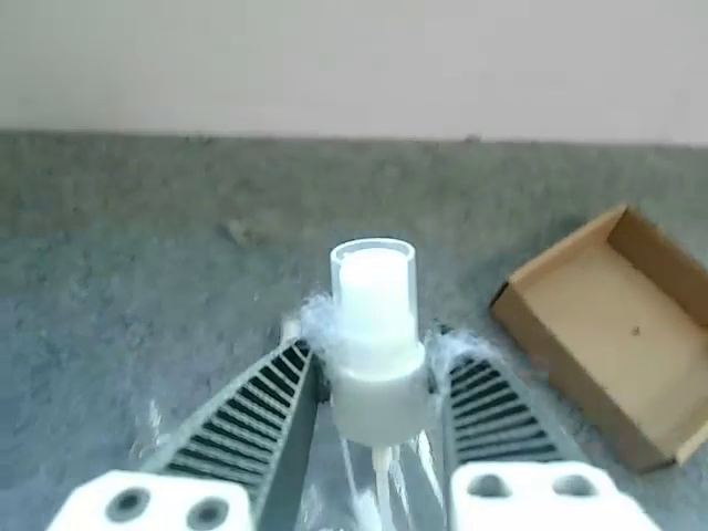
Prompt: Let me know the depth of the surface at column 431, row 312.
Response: Depth: 39.2 centimeters.

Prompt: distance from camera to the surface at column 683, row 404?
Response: It's roughly 36.9 centimeters from the lens.

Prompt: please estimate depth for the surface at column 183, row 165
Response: About 44.7 centimeters.

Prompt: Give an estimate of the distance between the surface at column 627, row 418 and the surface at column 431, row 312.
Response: Approximately 14.7 centimeters.

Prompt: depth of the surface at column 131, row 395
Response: Depth: 32.6 centimeters.

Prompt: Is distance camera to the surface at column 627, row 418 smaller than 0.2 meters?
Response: No.

